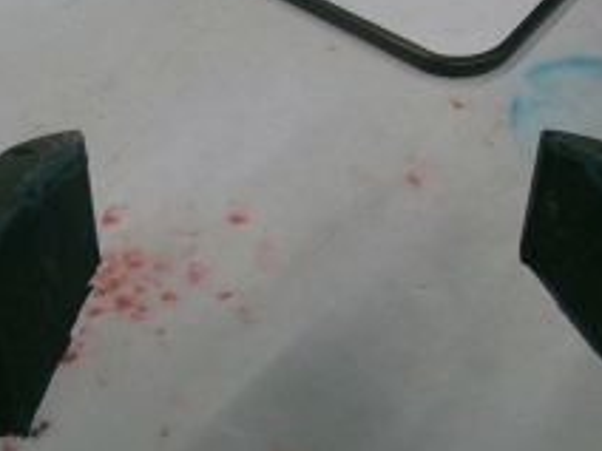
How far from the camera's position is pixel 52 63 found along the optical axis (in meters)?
0.188

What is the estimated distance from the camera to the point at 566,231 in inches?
3.91

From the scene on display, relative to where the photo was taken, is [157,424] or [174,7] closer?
[157,424]

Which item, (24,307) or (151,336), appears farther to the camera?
(151,336)

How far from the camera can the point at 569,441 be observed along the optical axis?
12.3cm

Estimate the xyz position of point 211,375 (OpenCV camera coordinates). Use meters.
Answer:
(-0.019, 0.032, 0.133)

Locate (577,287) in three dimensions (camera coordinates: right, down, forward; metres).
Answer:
(0.043, 0.010, 0.098)

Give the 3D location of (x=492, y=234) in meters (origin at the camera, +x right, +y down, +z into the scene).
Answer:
(0.046, 0.002, 0.149)

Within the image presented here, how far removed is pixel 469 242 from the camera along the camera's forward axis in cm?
14.8

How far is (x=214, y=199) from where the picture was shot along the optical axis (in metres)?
0.157

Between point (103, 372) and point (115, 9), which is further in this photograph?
point (115, 9)

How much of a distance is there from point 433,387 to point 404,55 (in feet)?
0.317

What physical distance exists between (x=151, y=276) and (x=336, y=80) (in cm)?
7.8

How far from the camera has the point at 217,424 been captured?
12.8 centimetres

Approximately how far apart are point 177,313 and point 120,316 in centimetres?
1.3

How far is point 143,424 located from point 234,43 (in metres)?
0.115

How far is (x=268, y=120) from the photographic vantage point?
17.1cm

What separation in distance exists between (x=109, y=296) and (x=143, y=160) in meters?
0.041

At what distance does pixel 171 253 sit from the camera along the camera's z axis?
0.149 m

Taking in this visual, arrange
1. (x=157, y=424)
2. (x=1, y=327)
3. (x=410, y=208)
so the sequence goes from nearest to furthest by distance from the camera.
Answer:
(x=1, y=327), (x=157, y=424), (x=410, y=208)

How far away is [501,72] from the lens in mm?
176

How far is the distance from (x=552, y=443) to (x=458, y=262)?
4.3cm

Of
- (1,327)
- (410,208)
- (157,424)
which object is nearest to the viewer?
(1,327)
